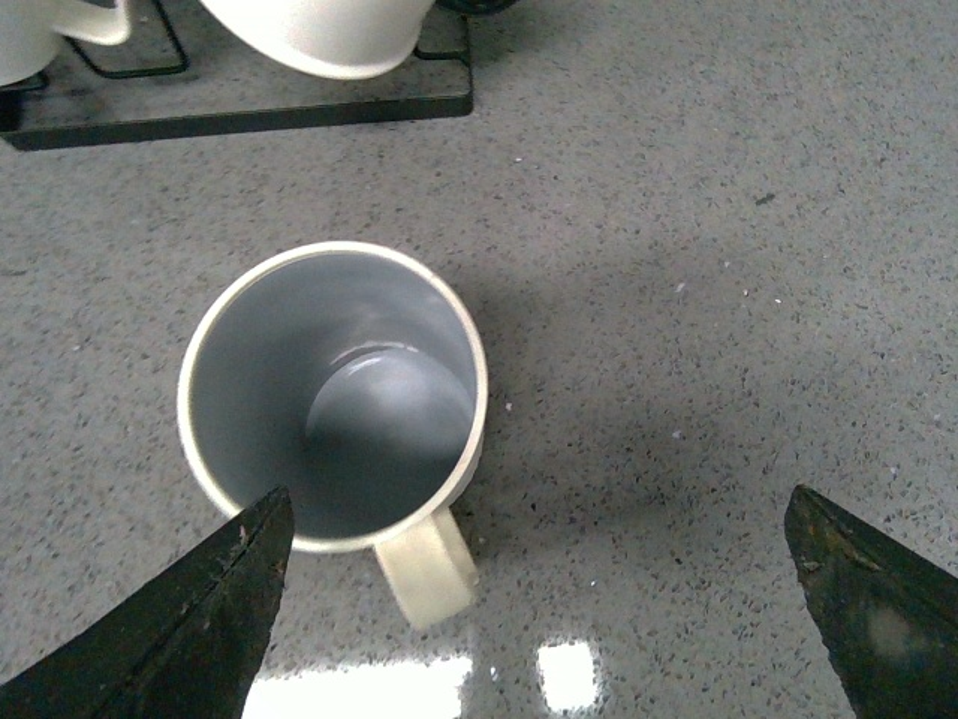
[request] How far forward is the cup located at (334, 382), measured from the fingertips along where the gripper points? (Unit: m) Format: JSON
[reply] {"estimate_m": 0.140}
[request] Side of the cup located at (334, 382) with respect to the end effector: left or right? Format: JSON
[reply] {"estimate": "left"}
